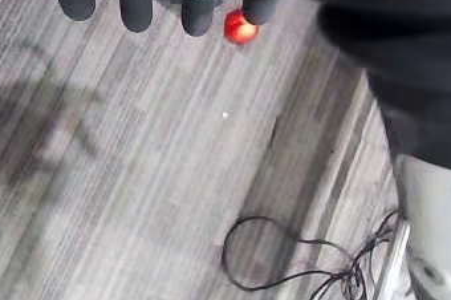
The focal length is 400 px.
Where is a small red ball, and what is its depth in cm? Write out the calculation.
Pixel: (239, 33)
Edges: (226, 18), (251, 40)
Size in pixels = sqrt((251 - 226)^2 + (40 - 18)^2) = 33 px
Actual size ≈ 6.0 cm
Depth = focal length * actual size / size in pixels = 400 * 6.0 / 33 = 72.7 cm
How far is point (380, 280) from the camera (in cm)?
78.6
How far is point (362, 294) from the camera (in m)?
0.94
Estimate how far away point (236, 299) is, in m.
0.80
